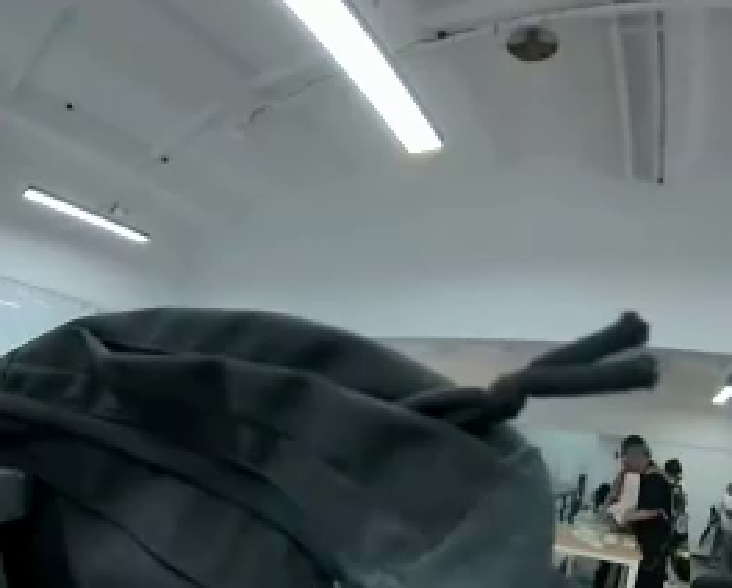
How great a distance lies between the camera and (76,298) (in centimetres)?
471.2

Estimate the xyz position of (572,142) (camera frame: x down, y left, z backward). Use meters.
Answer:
(-1.238, -1.527, -3.112)

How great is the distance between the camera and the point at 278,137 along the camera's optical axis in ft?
12.928

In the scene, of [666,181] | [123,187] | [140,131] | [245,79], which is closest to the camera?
[666,181]

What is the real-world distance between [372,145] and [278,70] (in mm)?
1014

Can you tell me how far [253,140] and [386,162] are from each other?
1229 mm

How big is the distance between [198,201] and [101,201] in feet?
3.859

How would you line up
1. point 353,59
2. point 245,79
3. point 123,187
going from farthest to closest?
1. point 123,187
2. point 245,79
3. point 353,59

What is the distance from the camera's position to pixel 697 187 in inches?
105.95

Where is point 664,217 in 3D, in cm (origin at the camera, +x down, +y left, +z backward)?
(-69.1, -211.8, -274.6)

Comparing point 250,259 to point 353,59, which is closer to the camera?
point 353,59

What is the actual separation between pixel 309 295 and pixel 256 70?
6.706 feet

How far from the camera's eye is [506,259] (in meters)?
3.290

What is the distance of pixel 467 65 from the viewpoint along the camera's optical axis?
280.2cm

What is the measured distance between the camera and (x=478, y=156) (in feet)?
11.783

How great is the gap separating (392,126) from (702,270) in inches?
87.63

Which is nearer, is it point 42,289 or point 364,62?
point 364,62

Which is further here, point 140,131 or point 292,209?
point 292,209

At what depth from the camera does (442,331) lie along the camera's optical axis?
333.4 cm

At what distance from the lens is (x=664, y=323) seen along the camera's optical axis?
8.054 ft

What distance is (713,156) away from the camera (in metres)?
2.585

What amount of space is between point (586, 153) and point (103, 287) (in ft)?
17.293

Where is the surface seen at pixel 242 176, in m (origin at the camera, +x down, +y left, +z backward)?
(-1.265, 1.276, -4.537)
